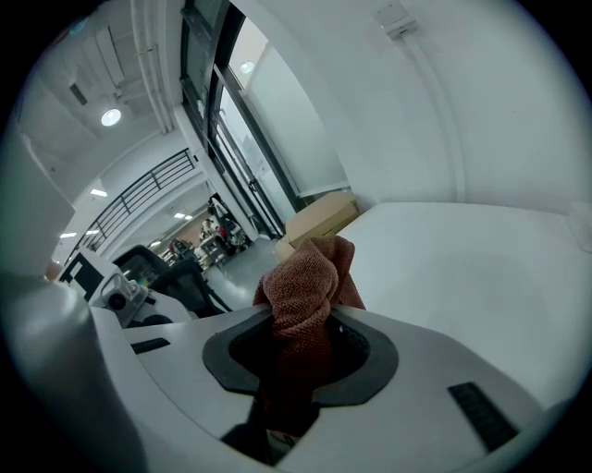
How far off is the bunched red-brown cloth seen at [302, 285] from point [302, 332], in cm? Estimated: 2.7 centimetres.
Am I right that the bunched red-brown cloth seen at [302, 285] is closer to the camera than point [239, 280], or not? Yes.
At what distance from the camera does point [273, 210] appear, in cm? It's 206.0 centimetres away.
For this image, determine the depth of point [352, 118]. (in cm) It's 36.0 centimetres away.
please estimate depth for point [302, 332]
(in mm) Maybe 69 millimetres.
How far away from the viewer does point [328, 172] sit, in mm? Roughly 984 millimetres.
